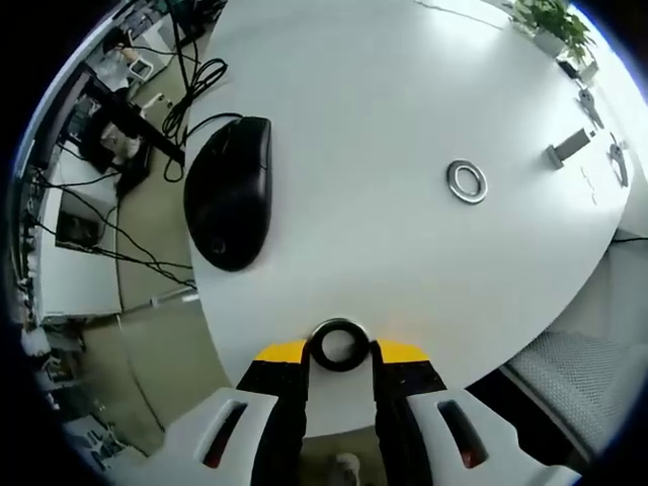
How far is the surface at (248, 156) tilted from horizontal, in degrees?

6°

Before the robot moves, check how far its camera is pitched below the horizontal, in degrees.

80°

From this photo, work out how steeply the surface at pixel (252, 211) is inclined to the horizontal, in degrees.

21°

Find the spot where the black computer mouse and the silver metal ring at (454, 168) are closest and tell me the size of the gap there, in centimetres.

13 cm

